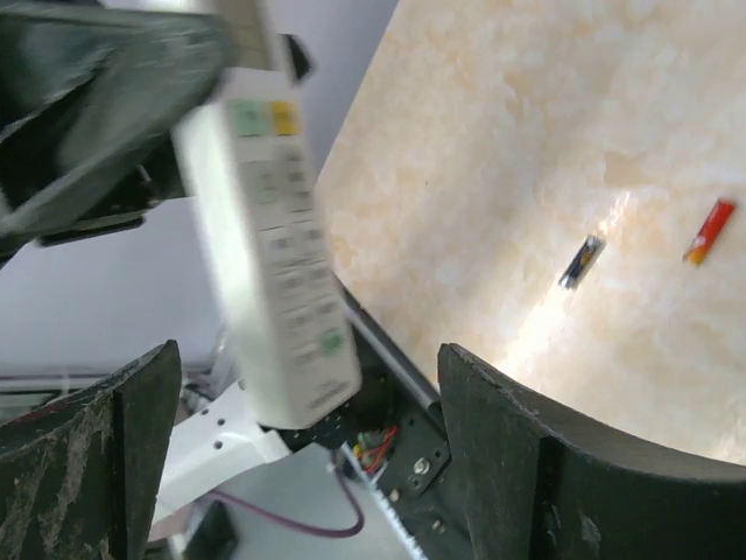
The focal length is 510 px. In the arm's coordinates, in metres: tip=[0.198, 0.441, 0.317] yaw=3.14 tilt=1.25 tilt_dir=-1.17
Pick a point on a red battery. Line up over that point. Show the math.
Red battery: at (694, 257)
Spot straight below the gripper: (308, 352)
Error right in the picture: about 0.034 m
Error up in the picture: about 0.070 m
Picture right, in the arm's axes = (cos(yaw), sin(yaw)) = (cos(3.14), sin(3.14)) = (-1.000, 0.002)
Picture up, in the arm's axes = (-sin(yaw), cos(yaw)) = (-0.002, -1.000)
Move = error right * picture right + error up * picture up = 0.034 * (-1.000, 0.002) + 0.070 * (-0.002, -1.000) = (-0.034, -0.070) m
New position = tip + move = (0.198, 0.441) + (-0.034, -0.070) = (0.164, 0.371) m
Length of the move = sqrt((-0.034)^2 + (-0.070)^2) = 0.078 m
Already lined up (within 0.02 m)? 0.078 >= 0.02, so no
